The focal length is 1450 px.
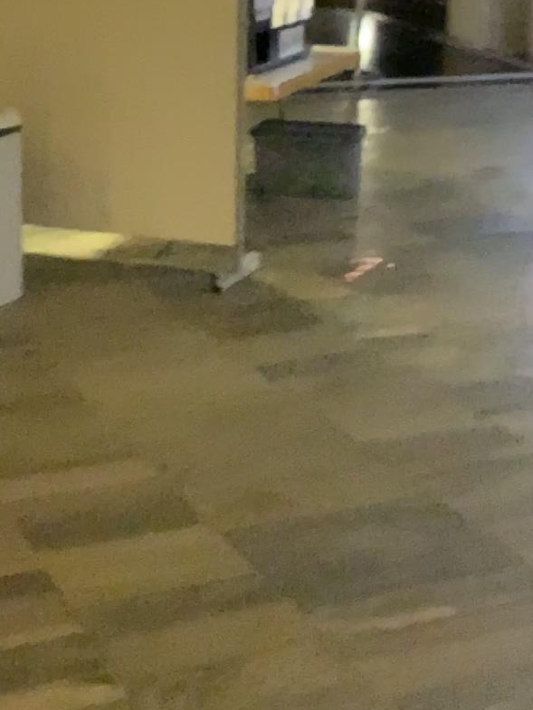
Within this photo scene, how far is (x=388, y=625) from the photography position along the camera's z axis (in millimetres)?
3238

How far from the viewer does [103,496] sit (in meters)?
3.83

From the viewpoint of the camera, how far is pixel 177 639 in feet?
10.3

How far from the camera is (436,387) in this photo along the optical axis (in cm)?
464

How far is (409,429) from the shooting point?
4.33 meters
